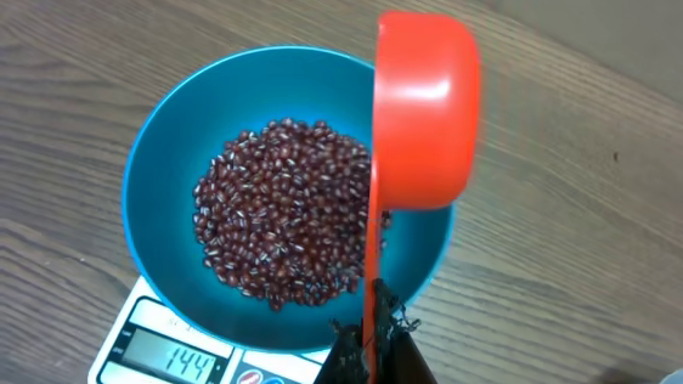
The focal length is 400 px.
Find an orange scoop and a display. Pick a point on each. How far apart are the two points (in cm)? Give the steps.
Orange scoop: pixel (428, 74), depth ≈ 9.8 cm
Display: pixel (158, 354), depth ≈ 24.1 cm
Gap across the image ≈ 19.6 cm
Depth gap = 24.1 - 9.8 = 14.3 cm
Straight-line distance = √(gap across the image² + depth gap²) = √(19.6² + 14.3²) = 24.3 cm
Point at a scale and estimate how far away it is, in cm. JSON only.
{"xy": [171, 373], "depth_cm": 24.1}
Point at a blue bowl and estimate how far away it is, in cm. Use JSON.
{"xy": [306, 83], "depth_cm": 24.9}
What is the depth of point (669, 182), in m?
0.384
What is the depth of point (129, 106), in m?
0.301
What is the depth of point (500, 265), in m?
0.322
